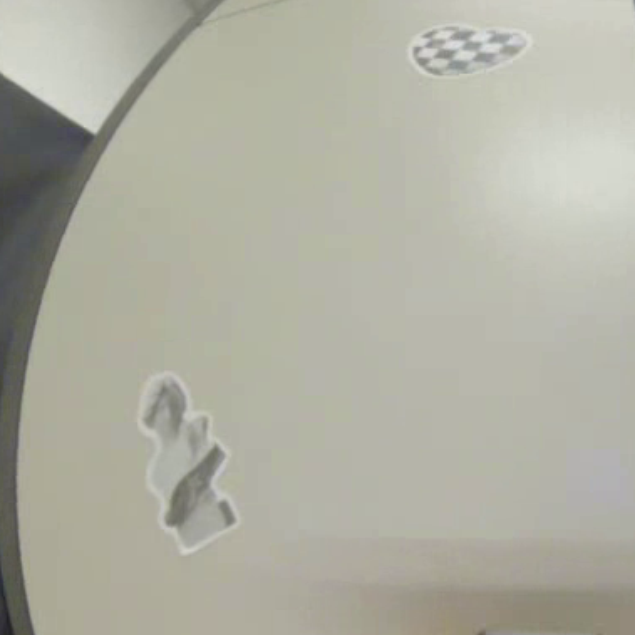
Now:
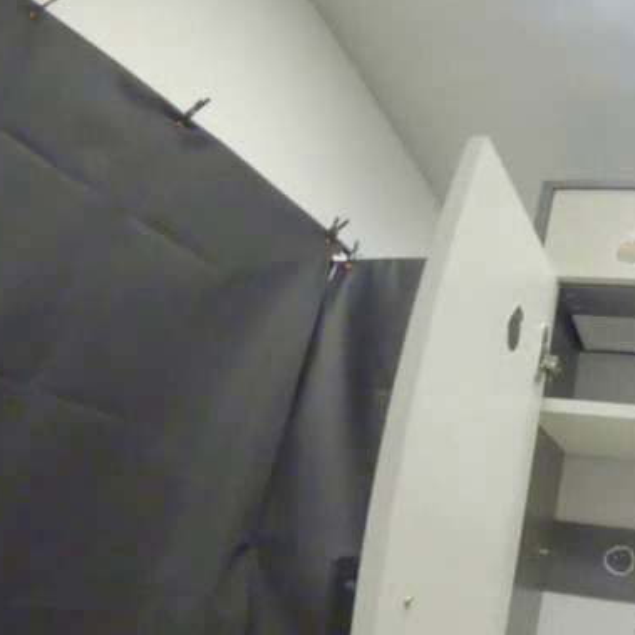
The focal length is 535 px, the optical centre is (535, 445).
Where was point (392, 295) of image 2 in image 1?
hidden
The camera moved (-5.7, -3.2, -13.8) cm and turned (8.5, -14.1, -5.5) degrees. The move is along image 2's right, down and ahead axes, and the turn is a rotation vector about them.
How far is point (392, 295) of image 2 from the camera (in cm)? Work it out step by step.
In image 1: hidden, so can't triangulate
Depth ≈ 50.9 cm
